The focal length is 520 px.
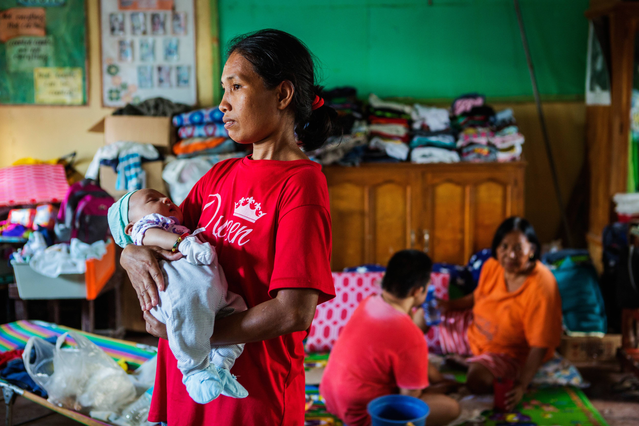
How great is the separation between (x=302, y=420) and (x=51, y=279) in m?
2.31

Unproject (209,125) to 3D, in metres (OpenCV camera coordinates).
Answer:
(-0.82, -0.65, 3.88)

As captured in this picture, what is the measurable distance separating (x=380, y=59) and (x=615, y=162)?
2.02 meters

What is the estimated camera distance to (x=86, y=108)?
173 inches

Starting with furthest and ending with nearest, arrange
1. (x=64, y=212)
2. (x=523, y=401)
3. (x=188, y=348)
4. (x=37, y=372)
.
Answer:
(x=64, y=212) > (x=523, y=401) > (x=37, y=372) > (x=188, y=348)

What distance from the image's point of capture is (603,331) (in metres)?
3.40

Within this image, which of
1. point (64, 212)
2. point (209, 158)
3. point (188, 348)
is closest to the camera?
point (188, 348)

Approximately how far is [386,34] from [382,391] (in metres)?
3.13

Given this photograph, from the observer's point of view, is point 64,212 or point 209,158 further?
point 209,158

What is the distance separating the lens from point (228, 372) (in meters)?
1.05

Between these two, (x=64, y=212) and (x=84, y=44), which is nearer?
(x=64, y=212)

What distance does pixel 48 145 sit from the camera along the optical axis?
14.5 feet

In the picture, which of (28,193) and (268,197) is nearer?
(268,197)

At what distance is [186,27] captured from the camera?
4312 mm

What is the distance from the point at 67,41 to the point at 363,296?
3202 millimetres

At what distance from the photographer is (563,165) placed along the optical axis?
14.8ft

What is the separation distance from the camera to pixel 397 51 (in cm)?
441

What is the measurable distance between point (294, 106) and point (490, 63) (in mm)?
3735

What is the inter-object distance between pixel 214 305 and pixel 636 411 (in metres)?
2.72

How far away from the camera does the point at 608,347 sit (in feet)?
11.1

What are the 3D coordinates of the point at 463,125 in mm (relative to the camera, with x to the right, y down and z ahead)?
(1112, -676, 4016)

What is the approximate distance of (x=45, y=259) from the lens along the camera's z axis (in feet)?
9.64

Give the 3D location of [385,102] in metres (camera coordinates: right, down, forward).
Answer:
(0.52, -0.88, 4.15)
